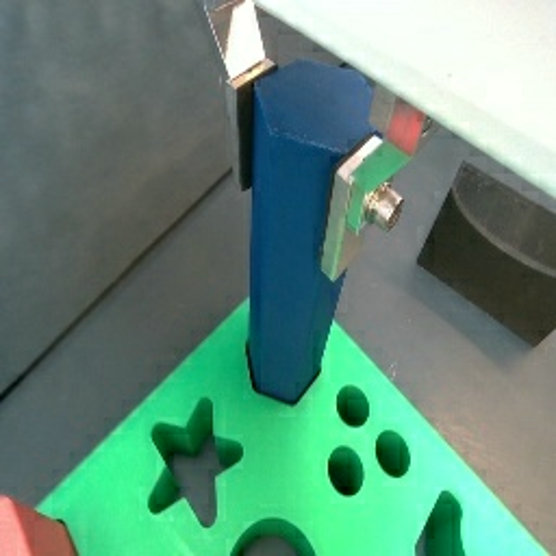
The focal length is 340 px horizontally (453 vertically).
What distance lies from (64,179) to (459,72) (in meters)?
0.300

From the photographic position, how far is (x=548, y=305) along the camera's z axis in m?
0.286

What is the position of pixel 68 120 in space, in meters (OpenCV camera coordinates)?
(-0.169, -0.100, 0.281)

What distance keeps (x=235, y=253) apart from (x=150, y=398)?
15.2cm

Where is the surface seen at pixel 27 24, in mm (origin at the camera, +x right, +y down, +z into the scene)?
(-190, -149, 263)

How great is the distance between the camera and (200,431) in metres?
0.231

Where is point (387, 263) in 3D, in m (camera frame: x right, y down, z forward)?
(0.119, -0.013, 0.347)

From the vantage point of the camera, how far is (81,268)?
11.36 inches

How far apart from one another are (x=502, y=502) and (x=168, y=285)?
0.298 metres

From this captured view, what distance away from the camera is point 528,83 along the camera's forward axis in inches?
2.42

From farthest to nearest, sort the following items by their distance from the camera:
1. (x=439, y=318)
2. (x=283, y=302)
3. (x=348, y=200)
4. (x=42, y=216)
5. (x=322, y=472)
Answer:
(x=439, y=318) → (x=42, y=216) → (x=322, y=472) → (x=283, y=302) → (x=348, y=200)

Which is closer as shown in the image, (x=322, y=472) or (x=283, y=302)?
(x=283, y=302)

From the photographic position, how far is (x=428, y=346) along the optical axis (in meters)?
0.304

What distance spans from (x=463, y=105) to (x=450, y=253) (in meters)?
0.286

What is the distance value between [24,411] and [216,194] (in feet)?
0.745

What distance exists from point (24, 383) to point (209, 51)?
0.296 meters

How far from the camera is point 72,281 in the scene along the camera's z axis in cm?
28.5

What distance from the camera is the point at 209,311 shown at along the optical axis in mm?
306

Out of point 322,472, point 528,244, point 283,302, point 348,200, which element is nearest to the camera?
point 348,200

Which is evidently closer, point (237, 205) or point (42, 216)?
point (42, 216)

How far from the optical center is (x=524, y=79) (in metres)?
0.062

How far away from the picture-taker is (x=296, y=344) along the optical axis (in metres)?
0.181

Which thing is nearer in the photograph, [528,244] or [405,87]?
[405,87]
